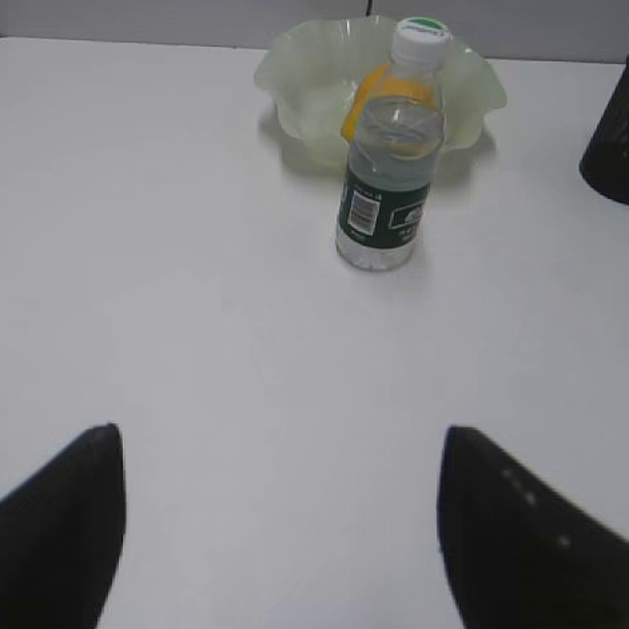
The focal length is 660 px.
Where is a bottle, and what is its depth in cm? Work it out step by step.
Location: (399, 134)
Edges: (354, 132), (437, 155)
Span in the image = sqrt((437 - 354)^2 + (155 - 132)^2) = 86 px
Actual span ≈ 5.5 cm
Depth = focal length * actual span / span in the image = 660 * 5.5 / 86 = 42.2 cm
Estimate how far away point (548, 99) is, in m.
0.645
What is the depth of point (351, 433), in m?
0.391
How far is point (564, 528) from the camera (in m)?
0.083
